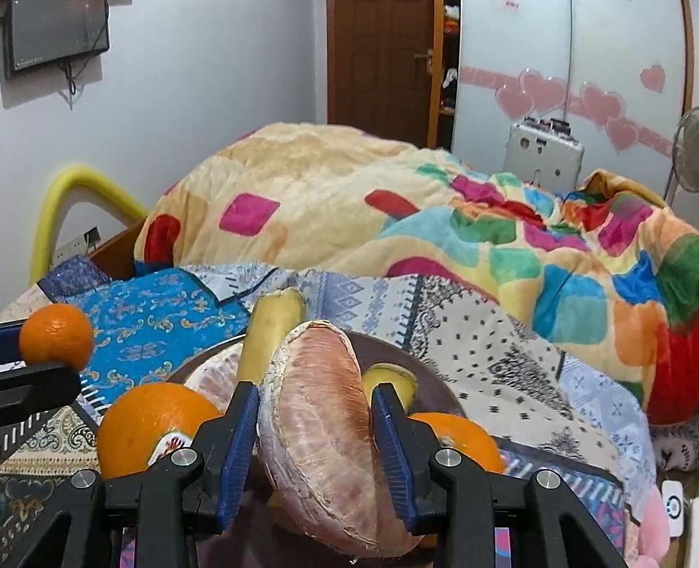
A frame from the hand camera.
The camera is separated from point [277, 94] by 6.5 ft.
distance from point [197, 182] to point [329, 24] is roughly 7.6 ft
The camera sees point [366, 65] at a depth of 7.2 ft.
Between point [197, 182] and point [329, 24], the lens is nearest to point [197, 182].
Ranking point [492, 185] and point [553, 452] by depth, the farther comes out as point [492, 185].
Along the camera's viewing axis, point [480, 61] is 4.9 ft out.
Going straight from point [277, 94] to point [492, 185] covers 5.7 ft.
